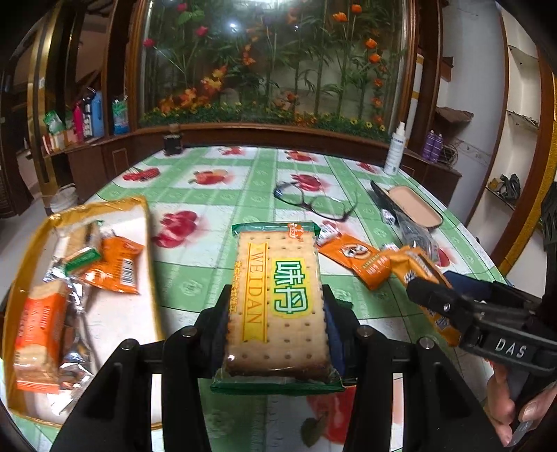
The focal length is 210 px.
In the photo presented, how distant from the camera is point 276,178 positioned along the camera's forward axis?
1.453ft

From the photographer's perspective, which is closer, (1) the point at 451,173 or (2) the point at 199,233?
(2) the point at 199,233

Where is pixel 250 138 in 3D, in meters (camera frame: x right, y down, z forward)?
(-0.157, -0.570, 1.184)

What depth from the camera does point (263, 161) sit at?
1.721ft

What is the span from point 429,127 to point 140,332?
176.1cm

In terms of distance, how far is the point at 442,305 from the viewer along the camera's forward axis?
4.11 inches

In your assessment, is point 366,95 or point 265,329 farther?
point 366,95

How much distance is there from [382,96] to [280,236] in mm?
1528

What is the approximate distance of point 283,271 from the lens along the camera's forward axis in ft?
0.371

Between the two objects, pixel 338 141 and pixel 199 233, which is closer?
pixel 199 233

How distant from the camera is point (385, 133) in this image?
47.48 inches

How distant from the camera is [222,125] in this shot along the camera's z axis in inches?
43.89

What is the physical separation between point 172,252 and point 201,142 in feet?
3.805

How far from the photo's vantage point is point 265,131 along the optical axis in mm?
1163

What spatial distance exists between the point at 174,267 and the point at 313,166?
0.435 meters

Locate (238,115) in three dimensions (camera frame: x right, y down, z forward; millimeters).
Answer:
(-235, -740, 1174)

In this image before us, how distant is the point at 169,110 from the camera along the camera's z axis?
1.084 m

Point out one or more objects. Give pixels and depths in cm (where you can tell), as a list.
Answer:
- green-edged cracker packet [278, 298]: 10.1 cm
- gold-rimmed tray [142, 216]
